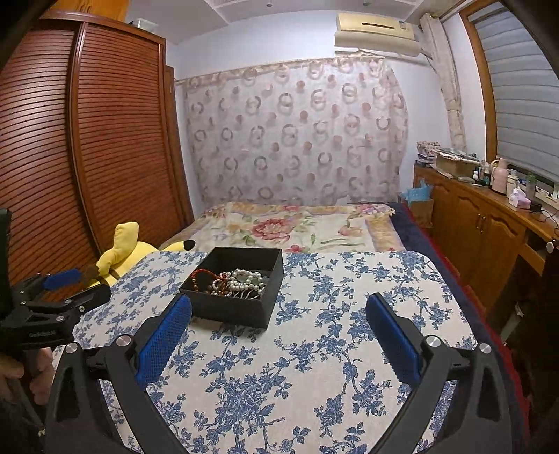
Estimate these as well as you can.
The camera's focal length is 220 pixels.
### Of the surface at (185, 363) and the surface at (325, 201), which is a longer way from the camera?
the surface at (325, 201)

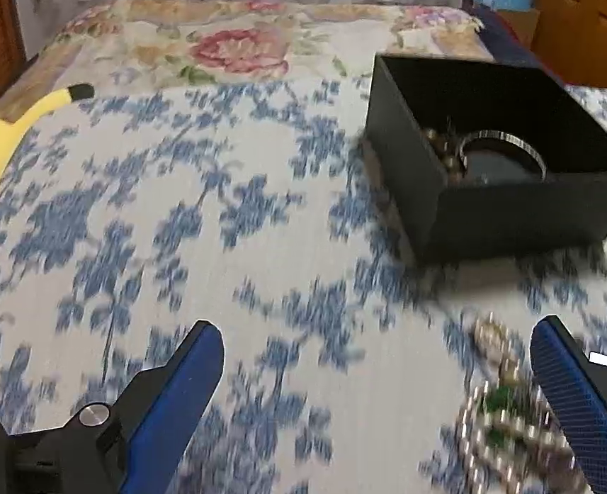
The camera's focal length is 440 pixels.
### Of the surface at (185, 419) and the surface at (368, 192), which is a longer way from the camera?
the surface at (368, 192)

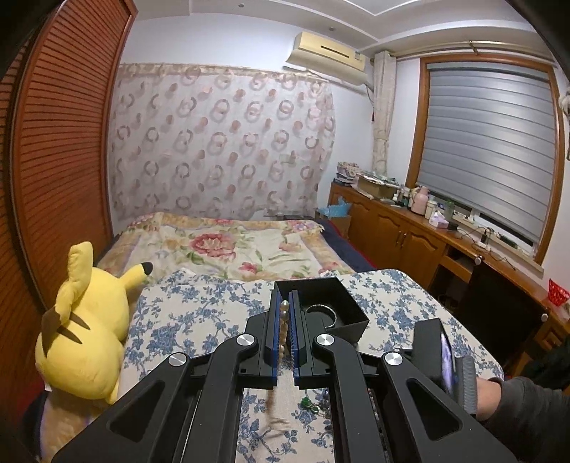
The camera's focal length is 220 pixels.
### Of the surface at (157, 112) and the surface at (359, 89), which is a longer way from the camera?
the surface at (359, 89)

